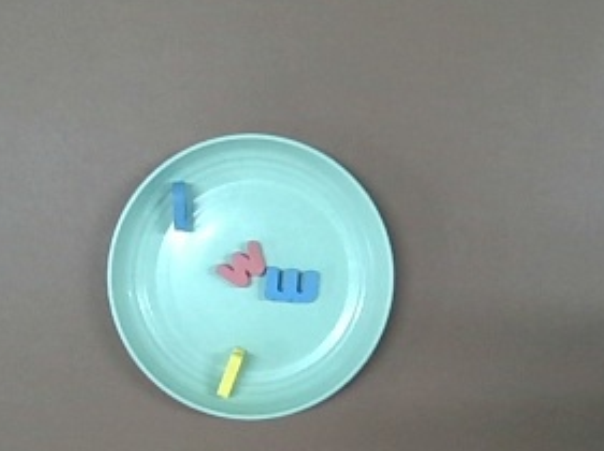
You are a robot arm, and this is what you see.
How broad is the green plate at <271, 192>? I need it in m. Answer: Roughly 0.199 m
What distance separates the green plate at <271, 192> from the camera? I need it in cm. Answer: Roughly 59.5 cm
